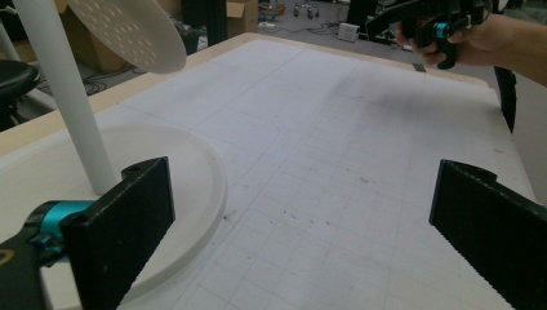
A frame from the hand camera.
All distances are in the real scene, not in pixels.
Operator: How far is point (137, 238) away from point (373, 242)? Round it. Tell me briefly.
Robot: Straight-line distance, point (137, 238) to point (373, 242): 21 centimetres.
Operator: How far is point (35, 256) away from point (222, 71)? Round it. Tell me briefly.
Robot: Straight-line distance, point (35, 256) to point (222, 71): 47 centimetres.
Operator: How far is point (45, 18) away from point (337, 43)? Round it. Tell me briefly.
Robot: Straight-line distance, point (45, 18) to point (337, 43): 327 centimetres.
